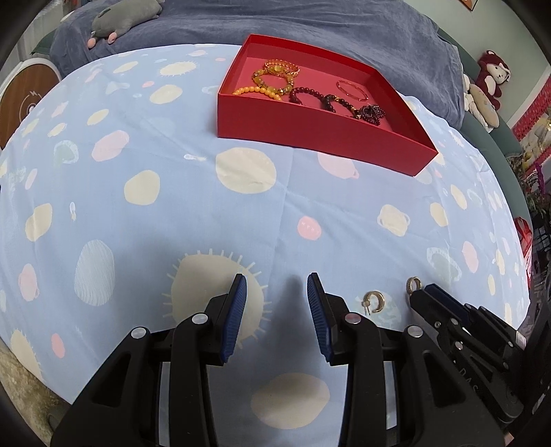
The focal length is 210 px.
Looking through the camera, the surface at (142, 304) is about 11.0 centimeters away.
In the real scene, the surface at (196, 145) and the surface at (354, 236) are separated by 15.9 centimeters, point to point.
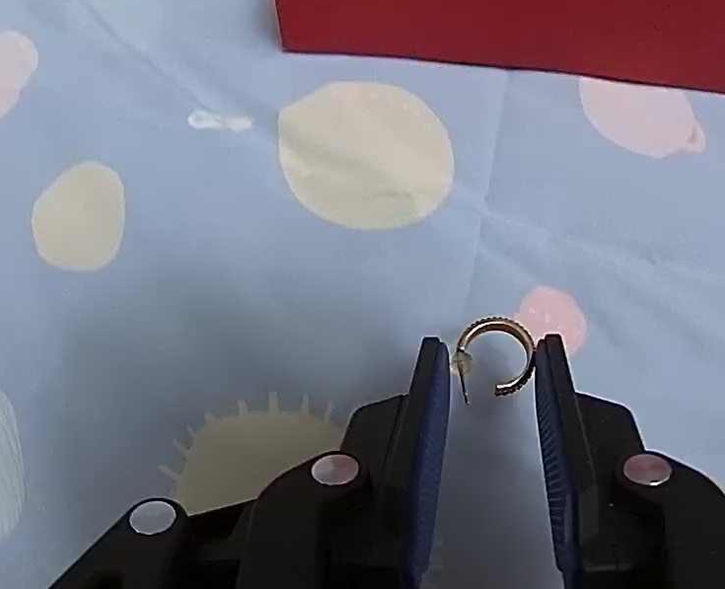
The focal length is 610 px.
Looking through the camera, the surface at (530, 518) is about 13.8 centimeters away.
In the real scene, the surface at (533, 9) and the surface at (85, 279) are separated by 15.0 centimeters, point to point.
